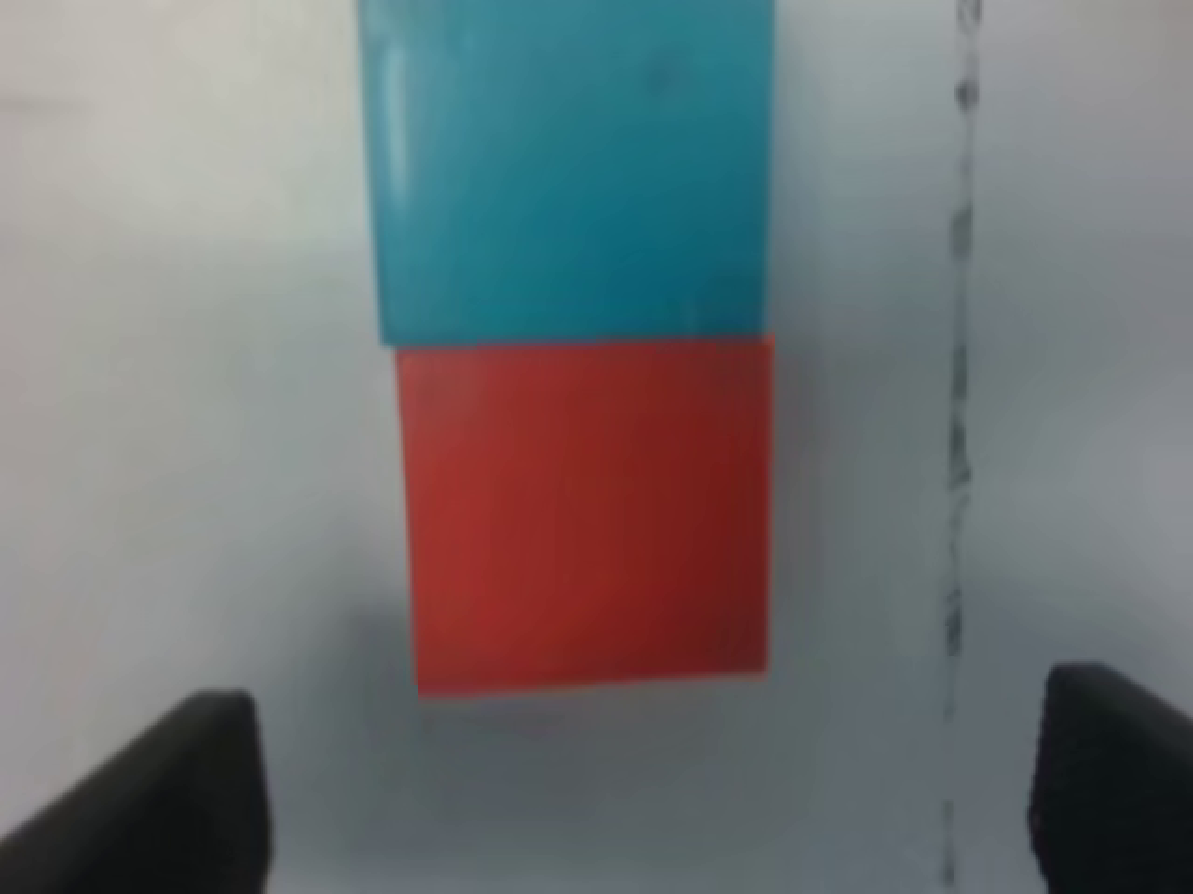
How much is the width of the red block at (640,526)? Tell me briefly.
The red block at (640,526): about 4.0 cm.
